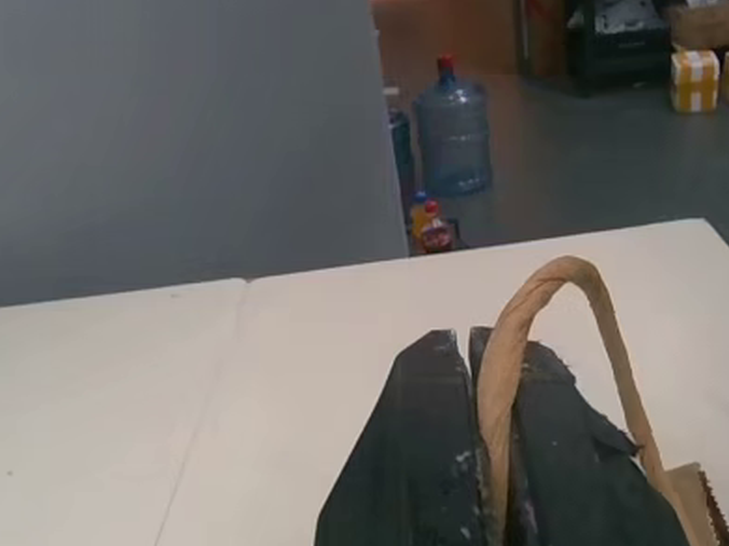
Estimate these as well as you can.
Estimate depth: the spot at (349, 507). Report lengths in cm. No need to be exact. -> 6
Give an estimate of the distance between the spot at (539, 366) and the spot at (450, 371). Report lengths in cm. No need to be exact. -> 1
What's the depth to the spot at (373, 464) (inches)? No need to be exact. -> 3
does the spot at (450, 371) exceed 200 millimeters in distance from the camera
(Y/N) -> N.
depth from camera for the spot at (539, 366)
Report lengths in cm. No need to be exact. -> 8
